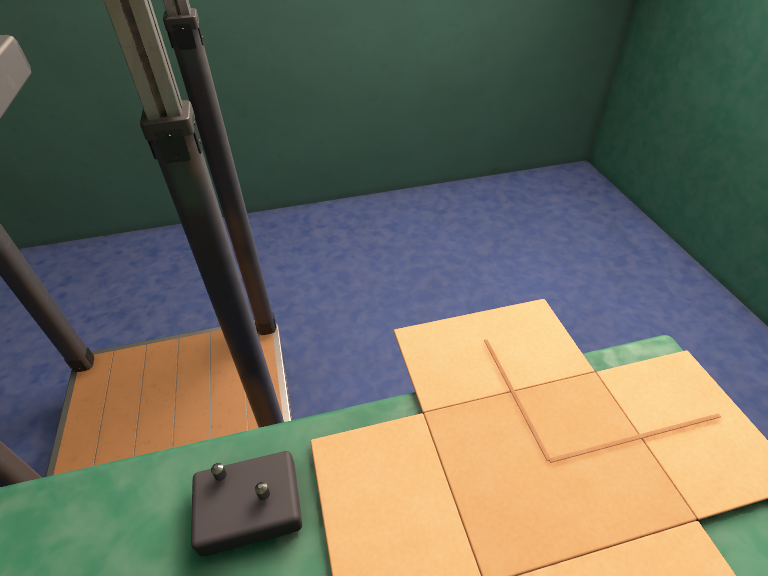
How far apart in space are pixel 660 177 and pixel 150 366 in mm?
1968

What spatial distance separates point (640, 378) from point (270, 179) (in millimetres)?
1742

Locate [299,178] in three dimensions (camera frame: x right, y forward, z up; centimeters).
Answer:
(-35.8, 207.1, 46.4)

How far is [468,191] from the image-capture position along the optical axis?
2218 mm

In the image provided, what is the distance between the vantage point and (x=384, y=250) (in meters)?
1.929

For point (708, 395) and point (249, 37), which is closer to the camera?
point (708, 395)

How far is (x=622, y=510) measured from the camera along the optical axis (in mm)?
477

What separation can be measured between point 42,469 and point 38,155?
1.104 metres

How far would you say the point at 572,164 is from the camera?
93.39 inches

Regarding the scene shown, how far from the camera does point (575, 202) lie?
7.035 feet

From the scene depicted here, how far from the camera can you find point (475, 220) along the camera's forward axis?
81.15 inches

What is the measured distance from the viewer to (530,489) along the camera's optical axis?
49.3 centimetres

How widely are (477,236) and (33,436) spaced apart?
161.9 cm

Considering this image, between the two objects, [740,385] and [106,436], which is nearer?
[106,436]

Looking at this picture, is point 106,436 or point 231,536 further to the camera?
point 106,436

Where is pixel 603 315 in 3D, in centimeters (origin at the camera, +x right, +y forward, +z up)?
(74.8, 166.7, -9.4)

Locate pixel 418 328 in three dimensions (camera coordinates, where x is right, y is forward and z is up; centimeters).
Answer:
(4.6, 64.9, -5.4)

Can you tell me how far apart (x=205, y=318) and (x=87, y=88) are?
2.836 ft

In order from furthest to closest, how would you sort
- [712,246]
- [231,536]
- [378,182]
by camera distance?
[378,182] → [712,246] → [231,536]

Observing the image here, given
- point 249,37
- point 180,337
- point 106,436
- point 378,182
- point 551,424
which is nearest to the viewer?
point 551,424

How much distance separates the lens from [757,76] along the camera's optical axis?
1500mm

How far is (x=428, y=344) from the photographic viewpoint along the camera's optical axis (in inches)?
24.79

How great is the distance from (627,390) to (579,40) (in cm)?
185.1
